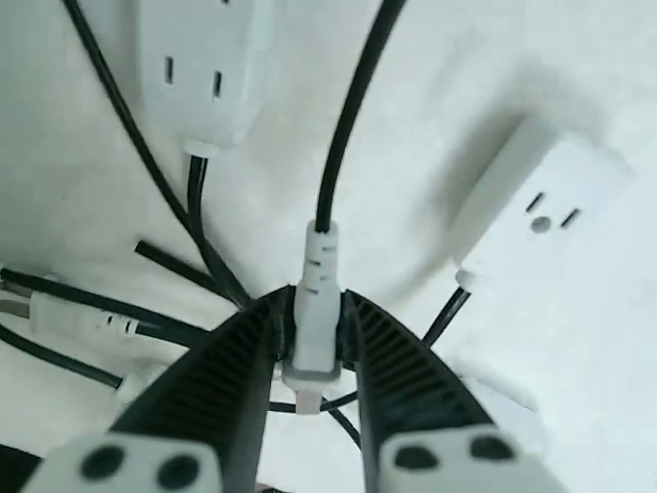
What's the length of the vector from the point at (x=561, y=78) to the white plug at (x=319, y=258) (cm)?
roughly 8 cm
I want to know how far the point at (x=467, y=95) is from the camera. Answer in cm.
roughly 13 cm
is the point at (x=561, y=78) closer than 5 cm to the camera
no
